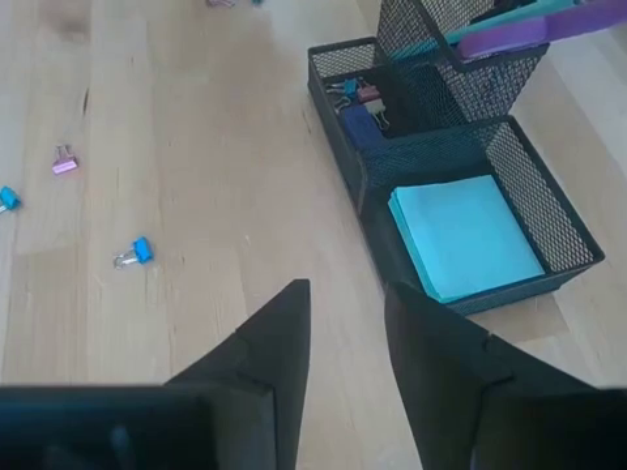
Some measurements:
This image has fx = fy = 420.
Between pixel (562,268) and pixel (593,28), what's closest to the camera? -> Pixel (593,28).
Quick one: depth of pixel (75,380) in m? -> Roughly 0.230 m.
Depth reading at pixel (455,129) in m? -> Roughly 0.259 m.
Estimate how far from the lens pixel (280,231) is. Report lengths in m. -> Roughly 0.274 m.
